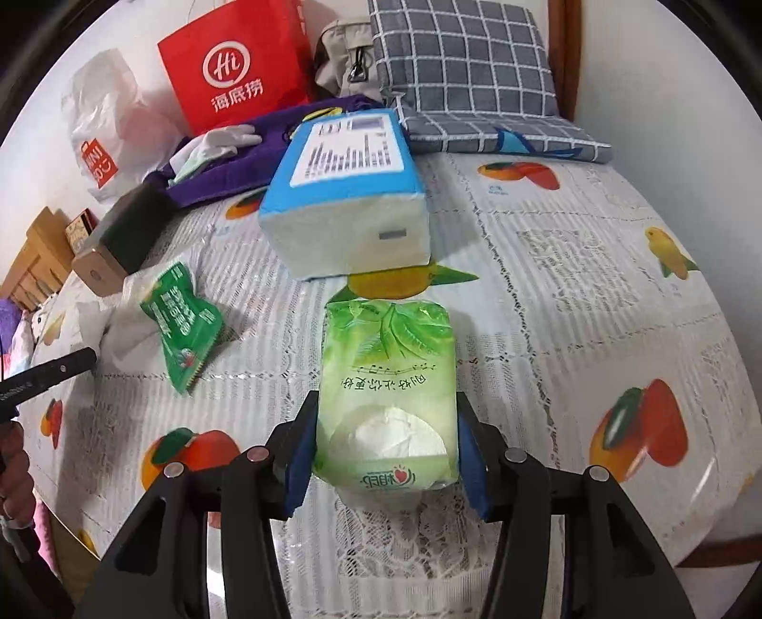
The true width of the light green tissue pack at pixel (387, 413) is 5.0cm.
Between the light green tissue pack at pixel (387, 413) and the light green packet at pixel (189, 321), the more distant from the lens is the light green packet.
